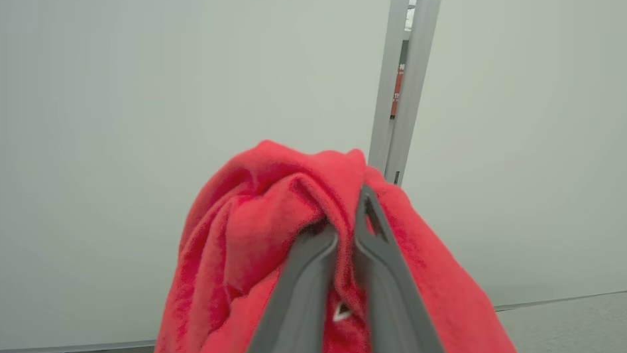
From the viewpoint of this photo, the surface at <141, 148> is 55.4 centimeters away.
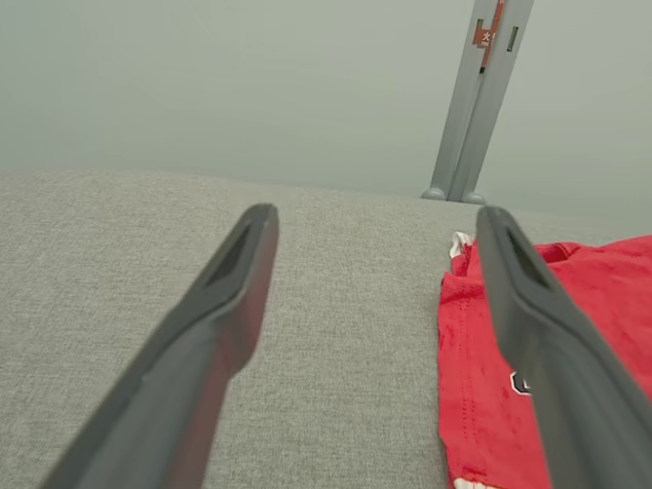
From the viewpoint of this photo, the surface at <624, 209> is 79.3 centimeters away.
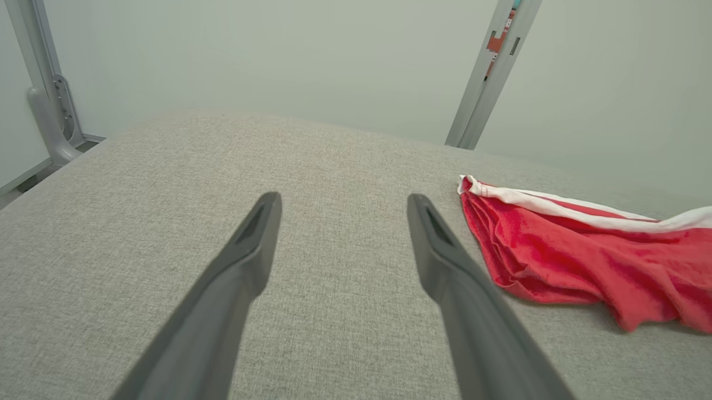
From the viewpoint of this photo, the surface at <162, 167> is 29.3 centimeters away.
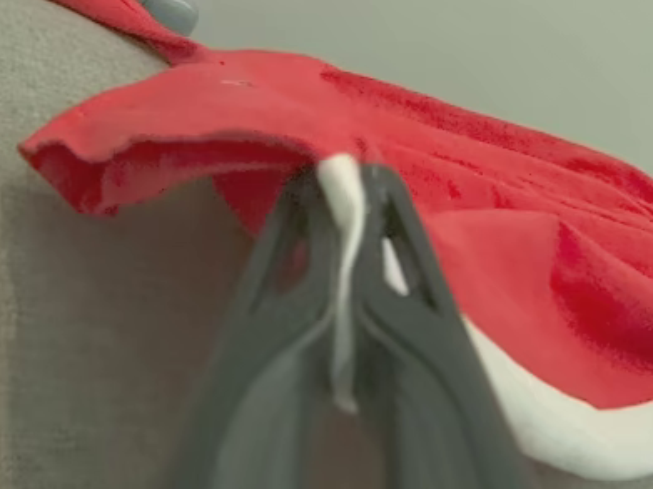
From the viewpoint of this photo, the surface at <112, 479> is 16.1 centimeters away.
